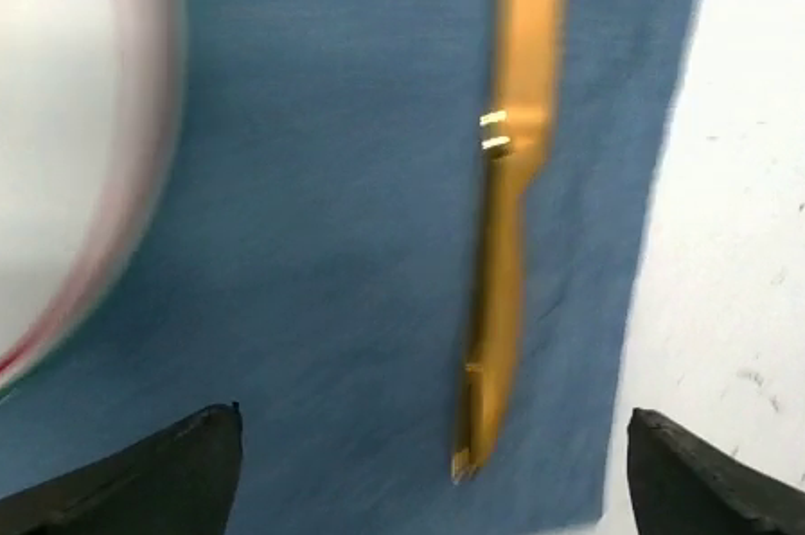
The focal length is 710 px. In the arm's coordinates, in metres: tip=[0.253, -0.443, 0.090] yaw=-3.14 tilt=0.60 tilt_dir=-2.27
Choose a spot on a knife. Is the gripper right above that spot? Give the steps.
Knife: pixel (505, 230)
Spot straight below the gripper: (350, 317)
Error right in the picture ≈ 0.047 m
Error up in the picture ≈ 0.022 m
Picture right, in the arm's axes = (cos(yaw), sin(yaw)) = (cos(-3.14), sin(-3.14)) = (-1.000, -0.002)
Picture up, in the arm's axes = (-sin(yaw), cos(yaw)) = (0.002, -1.000)
Move = error right × picture right + error up × picture up = 0.047 × (-1.000, -0.002) + 0.022 × (0.002, -1.000) = (-0.047, -0.022) m
Target = tip + move = (0.253, -0.443) + (-0.047, -0.022) = (0.206, -0.465) m
Distance to move = √((-0.047)² + (-0.022)²) = 0.052 m
Lined up (within 0.02 m)? 0.052 ≥ 0.02, so no
